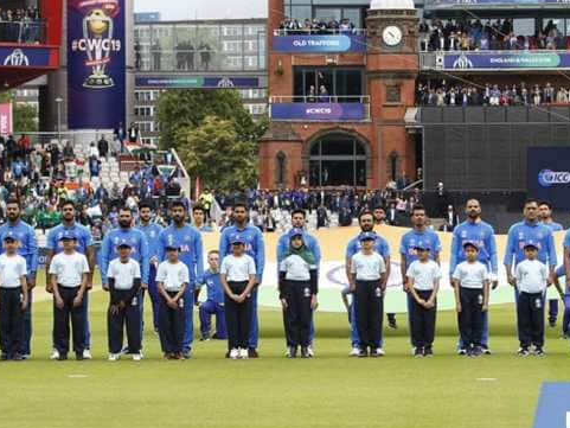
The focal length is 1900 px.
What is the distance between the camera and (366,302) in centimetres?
2299

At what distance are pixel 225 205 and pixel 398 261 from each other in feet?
118

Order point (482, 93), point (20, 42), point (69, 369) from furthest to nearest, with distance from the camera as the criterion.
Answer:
point (482, 93)
point (20, 42)
point (69, 369)

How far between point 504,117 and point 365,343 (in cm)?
4637

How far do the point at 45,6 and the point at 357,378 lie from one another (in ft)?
156

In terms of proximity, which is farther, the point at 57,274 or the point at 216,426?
the point at 57,274

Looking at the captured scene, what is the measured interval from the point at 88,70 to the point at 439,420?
199 ft

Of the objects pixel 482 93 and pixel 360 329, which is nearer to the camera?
pixel 360 329

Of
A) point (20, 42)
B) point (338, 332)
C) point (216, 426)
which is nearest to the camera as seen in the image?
point (216, 426)

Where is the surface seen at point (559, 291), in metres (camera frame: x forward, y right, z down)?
(25.68, 3.71, 1.04)

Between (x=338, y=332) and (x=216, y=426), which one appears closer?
(x=216, y=426)

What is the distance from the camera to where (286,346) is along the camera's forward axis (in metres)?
25.5

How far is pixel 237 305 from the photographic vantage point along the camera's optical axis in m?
22.8

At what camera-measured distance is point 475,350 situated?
2292 centimetres

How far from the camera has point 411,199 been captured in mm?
68906

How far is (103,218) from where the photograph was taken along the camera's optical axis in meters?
57.9

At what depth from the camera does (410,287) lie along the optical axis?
23.1 m

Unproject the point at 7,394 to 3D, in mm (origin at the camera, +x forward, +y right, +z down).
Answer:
(18390, -2694, 1750)

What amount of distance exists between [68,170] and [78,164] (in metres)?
1.24

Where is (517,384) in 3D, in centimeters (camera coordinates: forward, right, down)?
(1878, 229, 168)

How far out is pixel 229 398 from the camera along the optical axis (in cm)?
1777

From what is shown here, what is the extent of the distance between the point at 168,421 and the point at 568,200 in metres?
49.6

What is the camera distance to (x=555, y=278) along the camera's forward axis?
947 inches
